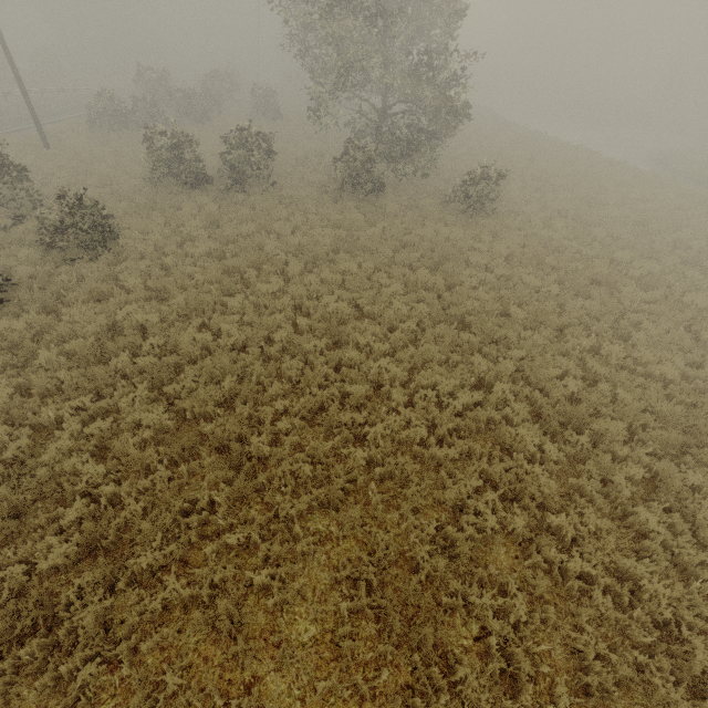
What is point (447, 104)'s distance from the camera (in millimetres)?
16656

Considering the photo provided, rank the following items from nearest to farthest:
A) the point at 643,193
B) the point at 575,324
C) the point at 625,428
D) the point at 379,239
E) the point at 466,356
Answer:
the point at 625,428
the point at 466,356
the point at 575,324
the point at 379,239
the point at 643,193

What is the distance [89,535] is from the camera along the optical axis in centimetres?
553

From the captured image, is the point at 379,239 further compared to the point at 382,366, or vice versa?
the point at 379,239

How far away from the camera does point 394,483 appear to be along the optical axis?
6.89 metres

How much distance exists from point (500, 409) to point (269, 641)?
6396 millimetres

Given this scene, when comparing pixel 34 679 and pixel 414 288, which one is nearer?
pixel 34 679

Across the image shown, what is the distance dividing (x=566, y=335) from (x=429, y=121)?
42.3 feet

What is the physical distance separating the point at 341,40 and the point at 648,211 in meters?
17.8

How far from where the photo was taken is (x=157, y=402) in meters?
7.65

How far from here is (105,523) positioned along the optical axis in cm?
565

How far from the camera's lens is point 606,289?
42.2 ft

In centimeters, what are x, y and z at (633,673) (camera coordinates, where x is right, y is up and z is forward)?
(384, -439, 487)

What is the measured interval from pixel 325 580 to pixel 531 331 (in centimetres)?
899

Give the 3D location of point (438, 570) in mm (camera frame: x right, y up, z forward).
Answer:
(1341, -3427, 5609)

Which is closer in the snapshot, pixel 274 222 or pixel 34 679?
pixel 34 679

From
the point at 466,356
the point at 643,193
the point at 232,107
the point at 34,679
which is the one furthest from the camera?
the point at 232,107

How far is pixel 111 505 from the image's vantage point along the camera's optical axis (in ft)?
20.6

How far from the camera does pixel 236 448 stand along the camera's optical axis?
651 centimetres

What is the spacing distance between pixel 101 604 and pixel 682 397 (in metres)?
12.5
